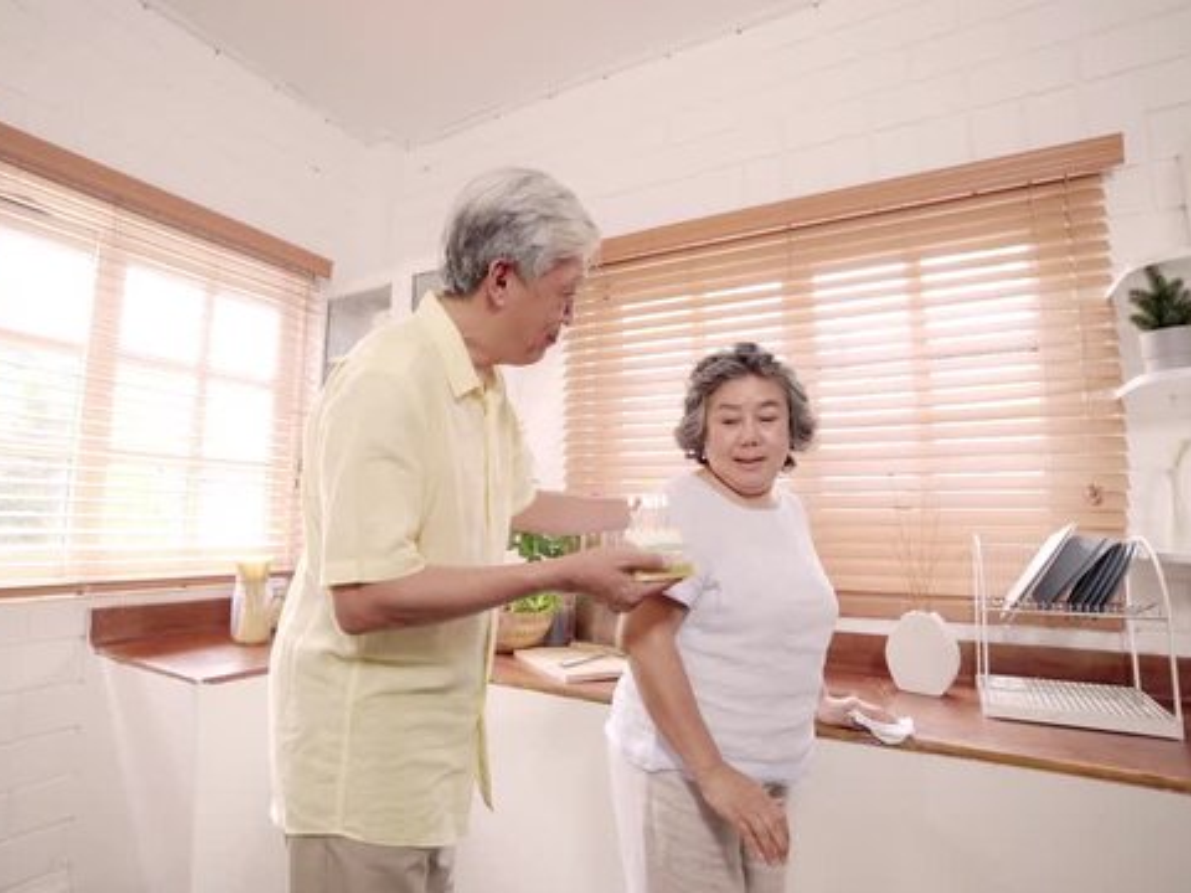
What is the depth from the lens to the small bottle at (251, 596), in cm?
223.6
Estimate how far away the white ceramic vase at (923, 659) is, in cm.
168.7
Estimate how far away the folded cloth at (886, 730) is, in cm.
137.7
